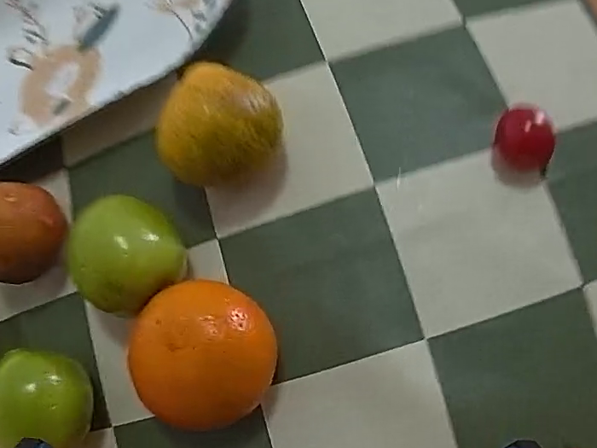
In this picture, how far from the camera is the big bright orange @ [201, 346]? 20.2 centimeters
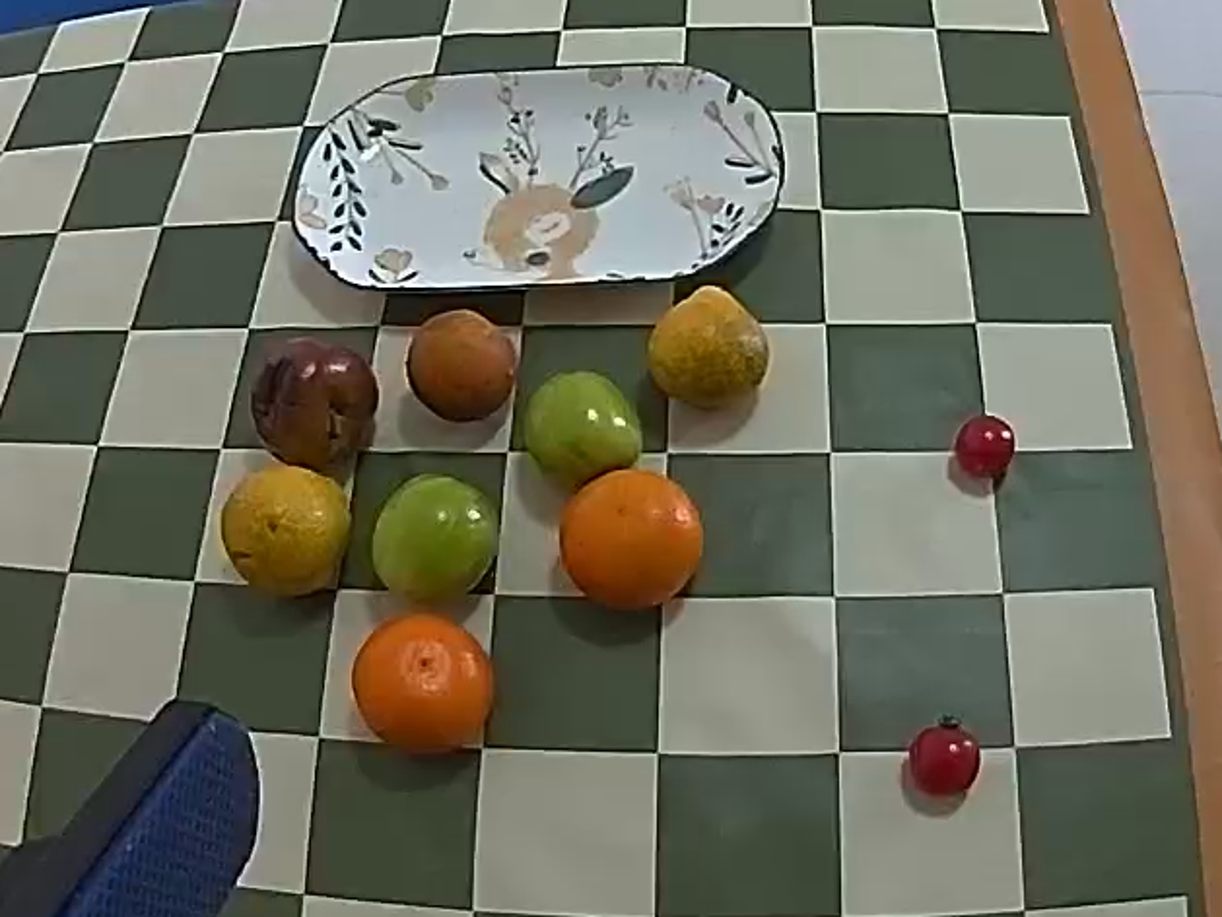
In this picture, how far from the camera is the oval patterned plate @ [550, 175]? 68.0 centimeters
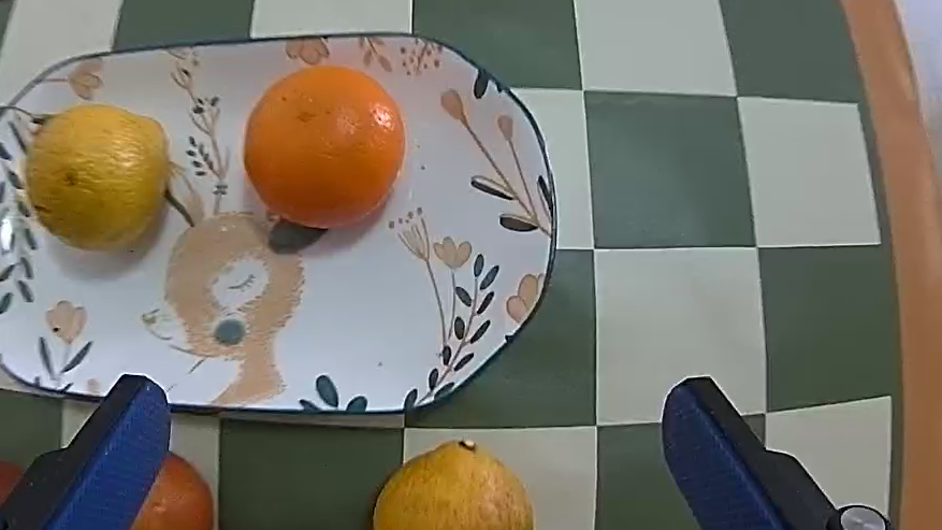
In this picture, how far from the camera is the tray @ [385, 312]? 27.0 centimeters
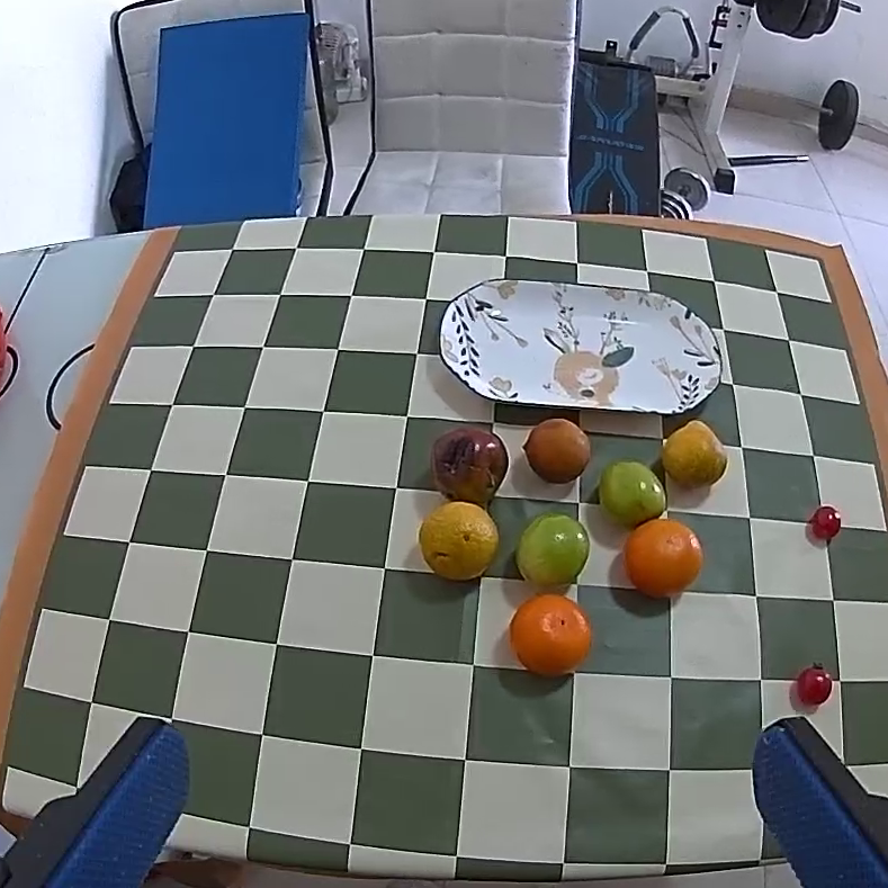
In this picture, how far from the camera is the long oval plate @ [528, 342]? 67.1 centimeters
